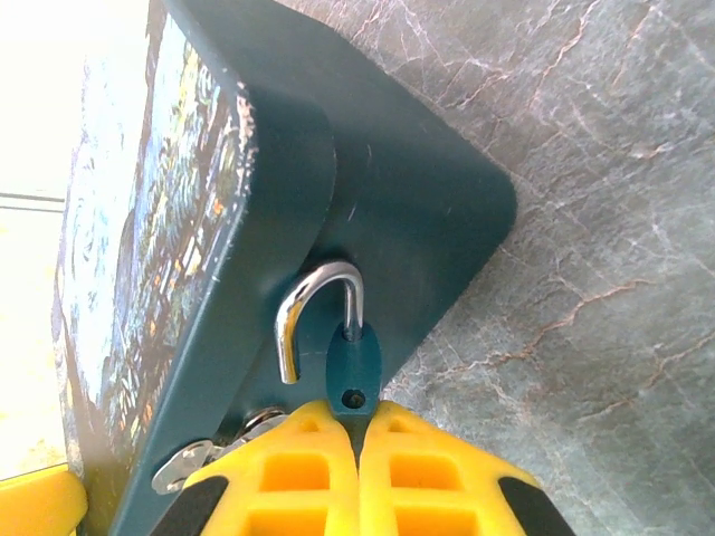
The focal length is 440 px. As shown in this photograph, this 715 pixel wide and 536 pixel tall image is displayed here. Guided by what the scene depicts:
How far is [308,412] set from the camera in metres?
0.086

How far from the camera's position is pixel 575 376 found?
0.098m

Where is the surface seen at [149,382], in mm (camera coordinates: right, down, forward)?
(-45, 25, 91)

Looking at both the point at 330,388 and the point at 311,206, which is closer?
the point at 311,206

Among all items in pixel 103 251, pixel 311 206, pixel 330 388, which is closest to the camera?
pixel 311 206

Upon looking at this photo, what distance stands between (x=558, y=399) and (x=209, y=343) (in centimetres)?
7.8

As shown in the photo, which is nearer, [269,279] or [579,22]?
[269,279]

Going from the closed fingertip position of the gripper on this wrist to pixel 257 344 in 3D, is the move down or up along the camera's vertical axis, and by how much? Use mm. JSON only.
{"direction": "up", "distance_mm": 20}

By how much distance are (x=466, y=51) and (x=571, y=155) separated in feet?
0.147

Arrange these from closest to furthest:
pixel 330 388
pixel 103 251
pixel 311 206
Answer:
1. pixel 311 206
2. pixel 330 388
3. pixel 103 251

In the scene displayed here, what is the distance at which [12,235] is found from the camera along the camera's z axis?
68.6 cm

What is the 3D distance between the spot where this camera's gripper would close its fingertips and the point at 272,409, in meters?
0.030

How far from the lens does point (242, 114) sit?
61mm

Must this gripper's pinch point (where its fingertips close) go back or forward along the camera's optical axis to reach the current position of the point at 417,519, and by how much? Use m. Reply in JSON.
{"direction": "back", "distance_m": 0.034}

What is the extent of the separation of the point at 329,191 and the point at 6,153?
0.762 metres

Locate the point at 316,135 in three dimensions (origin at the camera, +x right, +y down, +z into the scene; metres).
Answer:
(-0.007, -0.020, 0.067)

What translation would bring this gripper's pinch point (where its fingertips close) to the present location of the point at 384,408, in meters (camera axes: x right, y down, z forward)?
(0.004, -0.006, -0.005)

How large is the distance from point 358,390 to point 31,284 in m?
0.785

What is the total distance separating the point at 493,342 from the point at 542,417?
2.1cm

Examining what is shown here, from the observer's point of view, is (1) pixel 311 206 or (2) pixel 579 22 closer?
(1) pixel 311 206

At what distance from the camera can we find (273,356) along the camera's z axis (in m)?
0.094

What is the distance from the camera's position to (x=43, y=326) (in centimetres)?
66.6

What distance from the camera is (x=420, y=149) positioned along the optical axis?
0.287ft

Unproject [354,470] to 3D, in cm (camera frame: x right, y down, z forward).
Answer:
(-0.1, 3.2, 6.7)

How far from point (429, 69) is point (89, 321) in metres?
0.131

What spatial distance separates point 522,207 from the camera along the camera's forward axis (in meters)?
0.108

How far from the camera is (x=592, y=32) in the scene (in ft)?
0.314
